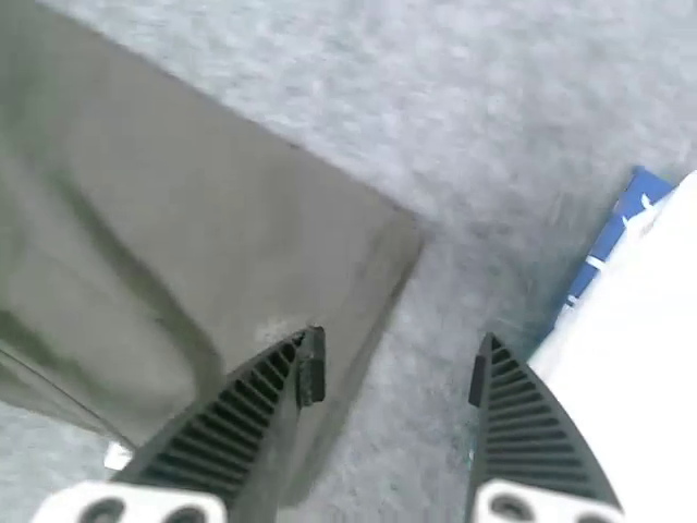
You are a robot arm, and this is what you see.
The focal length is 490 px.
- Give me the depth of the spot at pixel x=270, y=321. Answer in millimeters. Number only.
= 233
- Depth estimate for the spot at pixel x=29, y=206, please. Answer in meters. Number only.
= 0.215
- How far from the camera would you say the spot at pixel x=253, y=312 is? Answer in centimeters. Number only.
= 23.2
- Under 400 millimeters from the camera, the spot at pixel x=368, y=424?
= yep
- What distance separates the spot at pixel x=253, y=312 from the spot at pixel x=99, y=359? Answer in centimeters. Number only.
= 7.0
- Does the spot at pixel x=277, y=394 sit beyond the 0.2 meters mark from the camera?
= nope
